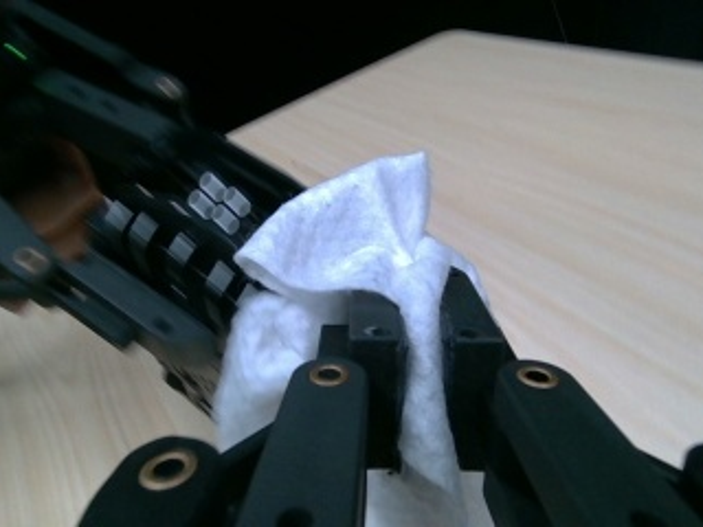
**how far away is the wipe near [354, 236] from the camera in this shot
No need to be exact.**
95 mm

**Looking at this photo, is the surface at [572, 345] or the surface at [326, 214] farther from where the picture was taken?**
the surface at [572, 345]

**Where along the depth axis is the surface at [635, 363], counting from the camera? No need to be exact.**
210 mm

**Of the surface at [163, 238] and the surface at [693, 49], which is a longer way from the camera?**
the surface at [693, 49]

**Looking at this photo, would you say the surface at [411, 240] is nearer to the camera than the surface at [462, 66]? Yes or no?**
yes

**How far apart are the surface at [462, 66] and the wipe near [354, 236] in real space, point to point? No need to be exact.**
475 mm

